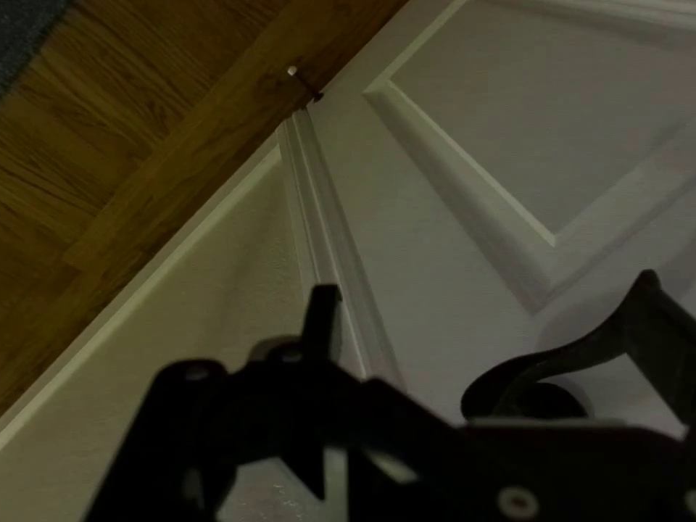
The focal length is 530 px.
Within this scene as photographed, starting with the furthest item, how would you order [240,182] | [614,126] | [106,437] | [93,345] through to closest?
[93,345]
[240,182]
[106,437]
[614,126]

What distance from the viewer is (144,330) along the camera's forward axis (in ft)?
3.165

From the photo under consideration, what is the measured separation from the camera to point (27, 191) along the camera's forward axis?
1.097 metres

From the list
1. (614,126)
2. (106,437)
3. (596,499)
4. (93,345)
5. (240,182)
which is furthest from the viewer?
(93,345)

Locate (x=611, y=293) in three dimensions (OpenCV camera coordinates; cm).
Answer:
(16.4, 2.0, 32.0)

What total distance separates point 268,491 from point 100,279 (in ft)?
3.024

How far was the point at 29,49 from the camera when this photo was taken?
969 millimetres

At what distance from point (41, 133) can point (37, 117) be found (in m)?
0.030

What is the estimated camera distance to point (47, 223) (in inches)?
44.73

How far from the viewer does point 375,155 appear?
0.703 meters

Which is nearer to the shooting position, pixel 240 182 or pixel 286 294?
pixel 286 294

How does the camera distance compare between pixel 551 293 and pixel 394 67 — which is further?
pixel 394 67

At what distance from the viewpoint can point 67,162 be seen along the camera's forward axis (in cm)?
108.2

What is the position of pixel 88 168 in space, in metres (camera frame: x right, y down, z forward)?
(-0.510, -0.183, 1.094)

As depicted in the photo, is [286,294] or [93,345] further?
[93,345]

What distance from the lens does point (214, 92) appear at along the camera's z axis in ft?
3.474

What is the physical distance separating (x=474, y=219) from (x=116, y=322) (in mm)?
896

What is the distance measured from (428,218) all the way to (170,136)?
0.745 metres

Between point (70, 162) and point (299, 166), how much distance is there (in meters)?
0.515

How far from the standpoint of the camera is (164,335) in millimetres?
874

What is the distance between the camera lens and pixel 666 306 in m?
0.135

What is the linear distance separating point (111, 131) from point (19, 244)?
0.319 meters

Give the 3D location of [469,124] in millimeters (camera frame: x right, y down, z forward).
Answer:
(132, -148, 569)
